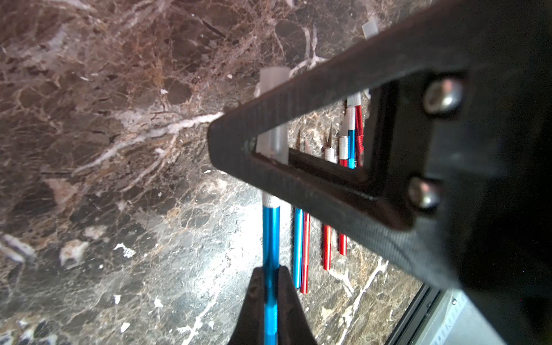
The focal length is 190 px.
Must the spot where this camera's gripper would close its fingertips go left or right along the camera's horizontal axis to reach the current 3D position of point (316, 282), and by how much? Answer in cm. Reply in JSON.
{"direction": "right", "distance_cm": 4.6}

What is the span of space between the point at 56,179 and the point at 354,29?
0.842 feet

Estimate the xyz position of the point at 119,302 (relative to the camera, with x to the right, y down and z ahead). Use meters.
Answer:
(-0.102, 0.085, 0.130)

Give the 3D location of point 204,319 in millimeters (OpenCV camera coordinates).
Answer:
(-53, 114, 155)

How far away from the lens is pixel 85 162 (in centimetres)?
11.6

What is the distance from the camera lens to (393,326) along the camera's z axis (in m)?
0.263

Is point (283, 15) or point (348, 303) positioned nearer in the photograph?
point (283, 15)

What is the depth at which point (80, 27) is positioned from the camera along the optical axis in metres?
0.110

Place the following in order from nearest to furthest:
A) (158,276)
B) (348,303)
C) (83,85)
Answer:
1. (83,85)
2. (158,276)
3. (348,303)

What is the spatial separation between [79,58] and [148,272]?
13.2cm

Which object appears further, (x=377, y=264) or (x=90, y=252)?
(x=377, y=264)

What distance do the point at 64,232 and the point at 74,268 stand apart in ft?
0.073

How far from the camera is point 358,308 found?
0.754 ft

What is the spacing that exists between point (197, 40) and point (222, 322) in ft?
0.676

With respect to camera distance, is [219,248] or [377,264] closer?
[219,248]

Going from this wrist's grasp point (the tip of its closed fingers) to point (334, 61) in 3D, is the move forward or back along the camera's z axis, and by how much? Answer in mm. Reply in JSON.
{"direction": "back", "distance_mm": 56}

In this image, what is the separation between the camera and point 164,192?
135mm

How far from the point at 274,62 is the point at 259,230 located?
13.2cm

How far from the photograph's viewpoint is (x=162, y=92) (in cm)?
12.9

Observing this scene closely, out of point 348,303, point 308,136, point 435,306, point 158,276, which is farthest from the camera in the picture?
point 435,306

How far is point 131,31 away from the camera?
0.119 m

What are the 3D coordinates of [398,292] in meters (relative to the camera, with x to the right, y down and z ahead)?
(0.171, 0.157, 0.260)

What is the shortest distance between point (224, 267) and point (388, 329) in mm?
255

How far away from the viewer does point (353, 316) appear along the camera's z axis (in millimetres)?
228

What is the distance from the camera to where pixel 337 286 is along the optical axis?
0.695 ft

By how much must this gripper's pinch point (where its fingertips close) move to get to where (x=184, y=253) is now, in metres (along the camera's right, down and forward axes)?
(-0.065, 0.010, 0.049)

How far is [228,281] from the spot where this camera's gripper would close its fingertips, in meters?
0.084
